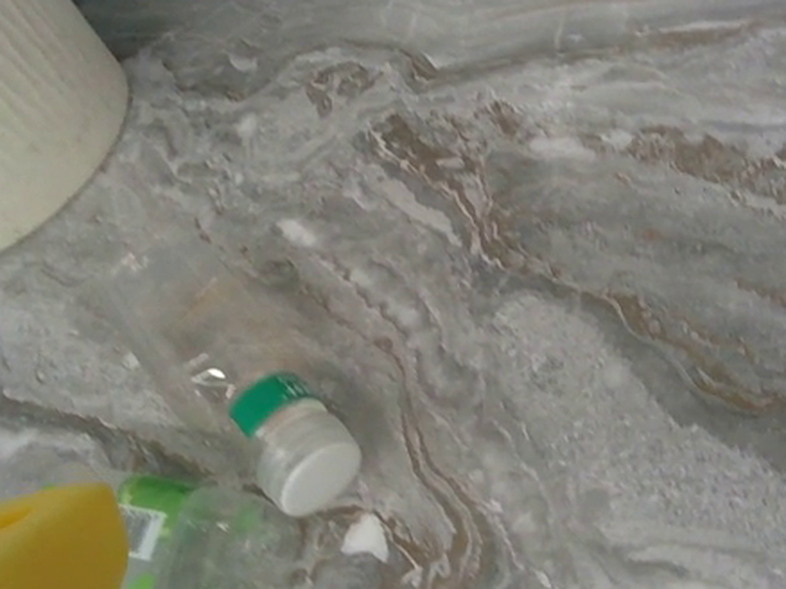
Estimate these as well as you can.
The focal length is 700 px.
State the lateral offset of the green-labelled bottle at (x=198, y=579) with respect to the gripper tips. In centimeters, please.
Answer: The left/right gap between the gripper fingers and the green-labelled bottle at (x=198, y=579) measures 9.5 centimeters to the left.
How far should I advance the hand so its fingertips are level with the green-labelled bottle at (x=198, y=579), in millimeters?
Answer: The fingertips would draw even with the green-labelled bottle at (x=198, y=579) after a forward move of 108 millimeters.
